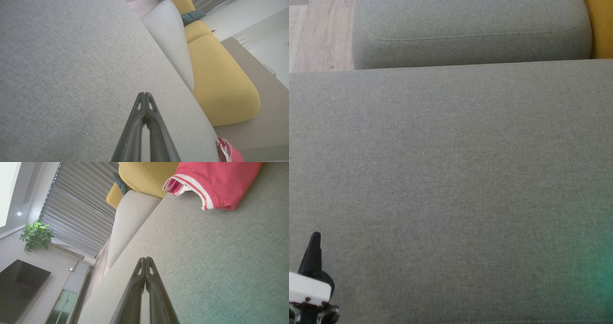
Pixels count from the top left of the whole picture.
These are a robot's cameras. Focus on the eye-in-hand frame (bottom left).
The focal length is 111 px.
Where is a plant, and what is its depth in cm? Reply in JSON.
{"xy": [36, 234], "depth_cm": 272.1}
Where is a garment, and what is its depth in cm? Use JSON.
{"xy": [217, 182], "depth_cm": 15.2}
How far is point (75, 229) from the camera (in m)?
3.759
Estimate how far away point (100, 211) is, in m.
3.604
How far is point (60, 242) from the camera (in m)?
3.560
